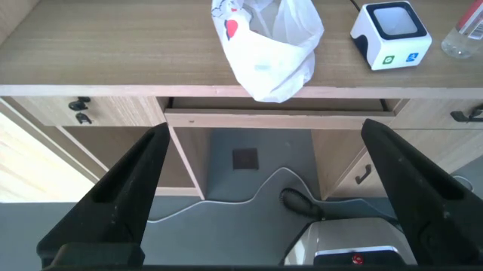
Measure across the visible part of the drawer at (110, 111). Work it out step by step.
Real span: about 28.6 cm
Edge pixels: (29, 111), (161, 111)
Span in the image = 161 - 29 = 132 px
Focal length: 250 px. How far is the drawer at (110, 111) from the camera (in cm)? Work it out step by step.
Distance from the camera = focal length * real span / span in the image = 250 * 28.6 / 132 = 54.2 cm
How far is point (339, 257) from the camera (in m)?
0.683
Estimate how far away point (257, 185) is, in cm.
107.5
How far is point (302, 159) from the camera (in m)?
1.141
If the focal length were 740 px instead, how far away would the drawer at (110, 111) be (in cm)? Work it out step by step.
Distance from the camera = focal length * real span / span in the image = 740 * 28.6 / 132 = 160.3 cm
